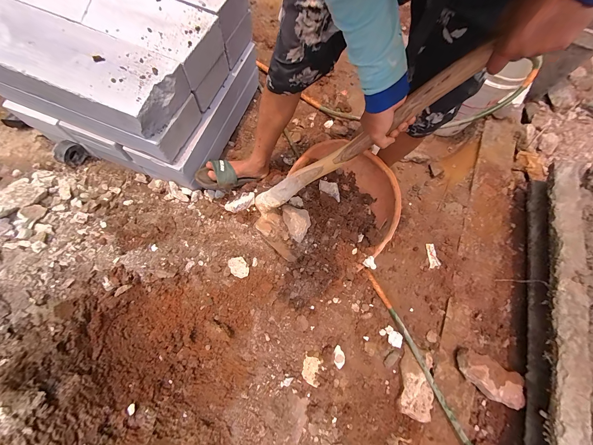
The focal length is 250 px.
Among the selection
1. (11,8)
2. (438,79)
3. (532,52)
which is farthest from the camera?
(11,8)

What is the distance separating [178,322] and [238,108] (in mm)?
835

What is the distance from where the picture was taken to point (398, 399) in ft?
2.914

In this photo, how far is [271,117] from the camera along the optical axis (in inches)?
29.55

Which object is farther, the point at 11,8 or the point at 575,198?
the point at 575,198

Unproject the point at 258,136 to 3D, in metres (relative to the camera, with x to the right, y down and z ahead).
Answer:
(-0.129, -0.287, 0.853)

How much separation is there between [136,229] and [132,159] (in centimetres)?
23.8

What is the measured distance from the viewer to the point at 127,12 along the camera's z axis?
0.712m

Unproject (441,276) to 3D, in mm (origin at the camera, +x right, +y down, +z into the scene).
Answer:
(596, 224, 1046)

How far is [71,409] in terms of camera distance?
55.8 cm

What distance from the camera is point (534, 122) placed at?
1289 mm

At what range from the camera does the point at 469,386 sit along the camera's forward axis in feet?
3.028

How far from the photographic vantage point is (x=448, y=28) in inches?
17.73

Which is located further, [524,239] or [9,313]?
[524,239]

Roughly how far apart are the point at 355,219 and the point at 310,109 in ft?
1.999

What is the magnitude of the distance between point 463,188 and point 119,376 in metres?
1.473

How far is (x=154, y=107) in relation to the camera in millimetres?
653

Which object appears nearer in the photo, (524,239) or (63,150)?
(63,150)

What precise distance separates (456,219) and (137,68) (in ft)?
4.201

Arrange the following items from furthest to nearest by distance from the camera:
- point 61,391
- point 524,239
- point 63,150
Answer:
point 524,239 > point 63,150 > point 61,391

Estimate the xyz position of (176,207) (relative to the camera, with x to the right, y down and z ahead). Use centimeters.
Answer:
(-43.1, -5.3, 91.3)

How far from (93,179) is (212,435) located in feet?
2.960

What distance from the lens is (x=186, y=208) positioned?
92.0 centimetres
